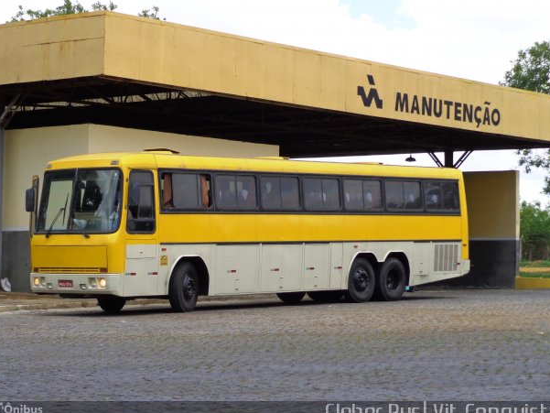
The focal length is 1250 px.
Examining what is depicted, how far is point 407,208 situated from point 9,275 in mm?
9601

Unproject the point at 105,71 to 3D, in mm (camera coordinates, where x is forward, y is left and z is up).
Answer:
(25666, 3487, 2771)

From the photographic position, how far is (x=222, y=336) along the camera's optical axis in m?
17.4

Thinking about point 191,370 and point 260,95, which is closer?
point 191,370

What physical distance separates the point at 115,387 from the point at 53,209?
12321 millimetres

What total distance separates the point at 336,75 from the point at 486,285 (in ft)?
39.3

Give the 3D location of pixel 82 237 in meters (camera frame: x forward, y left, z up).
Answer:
(22.78, 3.51, -0.57)

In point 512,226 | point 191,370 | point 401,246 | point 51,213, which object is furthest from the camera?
point 512,226

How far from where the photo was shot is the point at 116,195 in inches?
899

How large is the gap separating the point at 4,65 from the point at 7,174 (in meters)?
3.29

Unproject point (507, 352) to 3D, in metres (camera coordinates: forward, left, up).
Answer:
(14.45, -2.69, -1.68)

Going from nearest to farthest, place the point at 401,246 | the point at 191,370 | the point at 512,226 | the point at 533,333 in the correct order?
the point at 191,370 < the point at 533,333 < the point at 401,246 < the point at 512,226

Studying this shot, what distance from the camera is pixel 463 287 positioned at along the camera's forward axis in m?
41.6

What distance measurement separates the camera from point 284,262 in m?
26.1

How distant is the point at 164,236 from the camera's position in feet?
76.7

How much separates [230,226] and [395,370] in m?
12.4

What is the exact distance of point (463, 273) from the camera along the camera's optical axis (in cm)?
3068

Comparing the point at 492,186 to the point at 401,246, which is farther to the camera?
the point at 492,186

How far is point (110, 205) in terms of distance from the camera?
22830 millimetres

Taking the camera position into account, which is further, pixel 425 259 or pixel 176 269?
pixel 425 259

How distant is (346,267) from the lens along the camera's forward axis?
27714 mm

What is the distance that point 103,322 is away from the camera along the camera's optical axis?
20850 millimetres

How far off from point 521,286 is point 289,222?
16.2 metres
